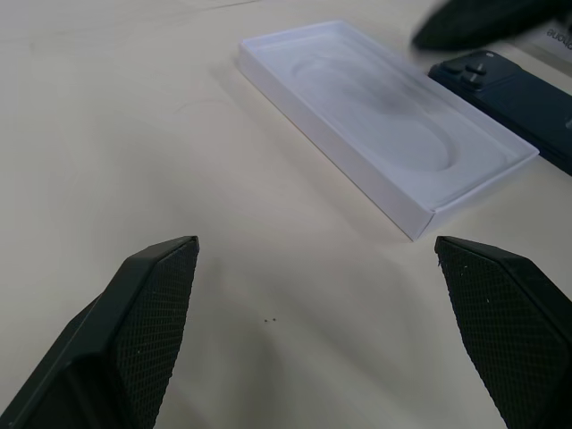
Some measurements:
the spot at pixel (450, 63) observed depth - 247 mm
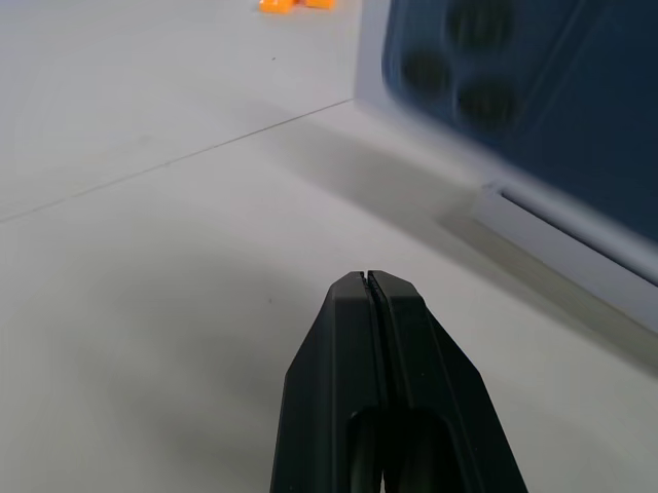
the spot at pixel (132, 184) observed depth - 217 mm
